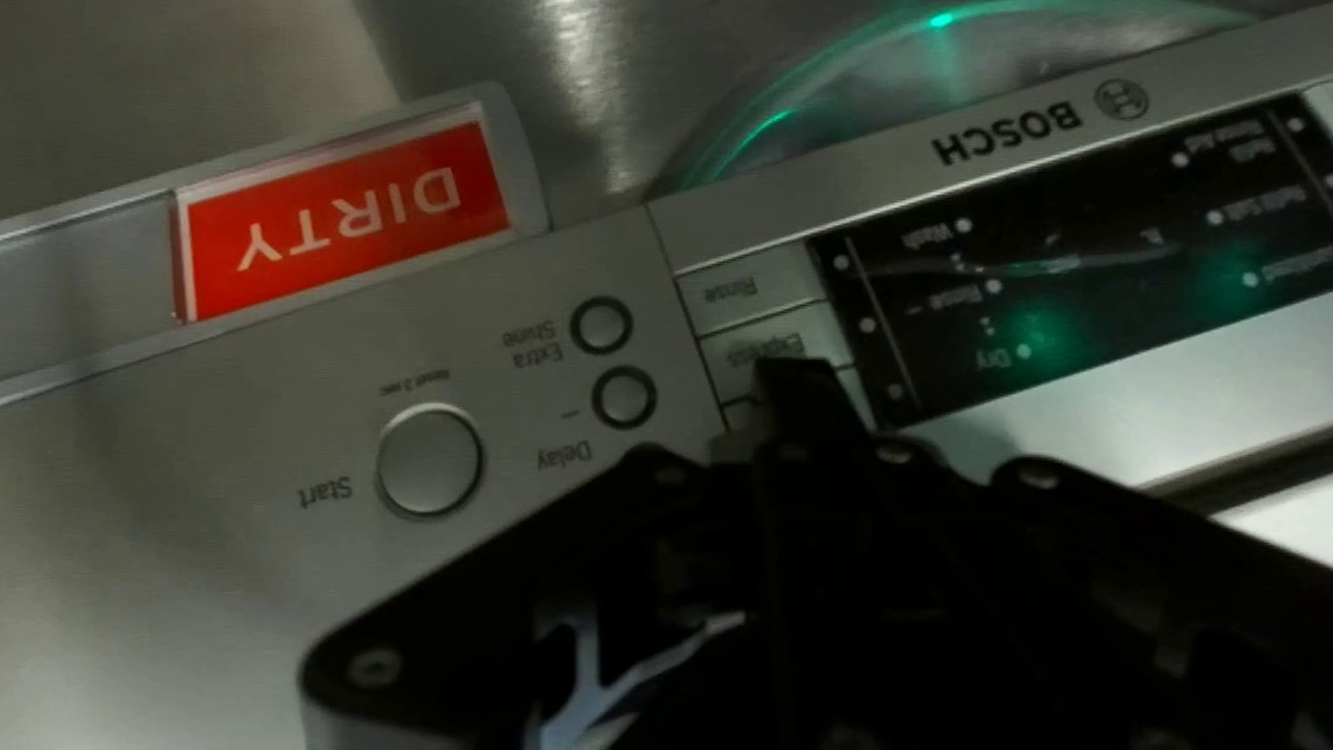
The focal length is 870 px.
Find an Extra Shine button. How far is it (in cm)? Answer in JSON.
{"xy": [600, 325], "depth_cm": 18.4}
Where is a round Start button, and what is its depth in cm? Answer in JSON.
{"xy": [431, 461], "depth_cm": 17.6}
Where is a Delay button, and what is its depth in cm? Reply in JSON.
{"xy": [623, 400], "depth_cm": 17.8}
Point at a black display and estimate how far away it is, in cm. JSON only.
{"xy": [1126, 261], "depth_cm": 18.6}
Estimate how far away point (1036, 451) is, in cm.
17.2
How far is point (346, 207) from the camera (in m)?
0.212
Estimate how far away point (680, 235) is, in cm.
19.1
